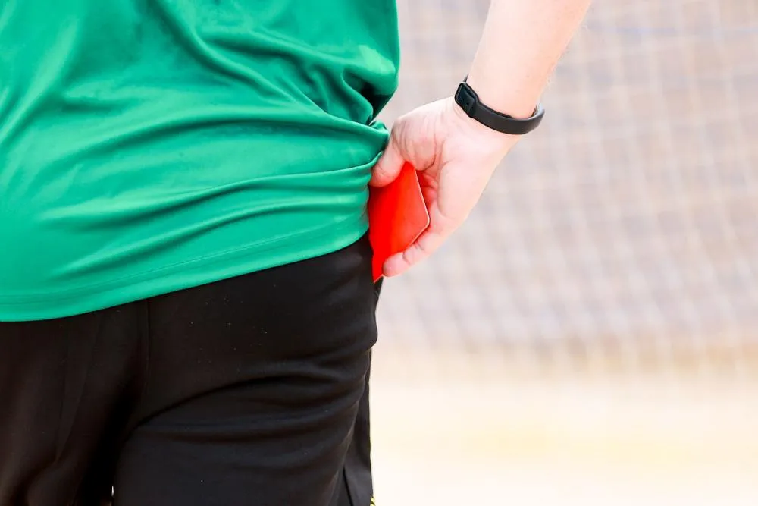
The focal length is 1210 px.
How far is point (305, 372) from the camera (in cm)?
89.3
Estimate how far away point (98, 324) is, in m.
0.853
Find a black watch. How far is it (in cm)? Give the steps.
Location: (494, 115)
Endpoints: (455, 99), (534, 128)
Size in pixels = √((534 - 455)² + (128 - 99)²) = 84 px
Physical size ≈ 6.5 cm
Depth = focal length · physical size / size in pixels = 1210 · 6.5 / 84 = 93.6 cm
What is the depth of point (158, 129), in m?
0.840
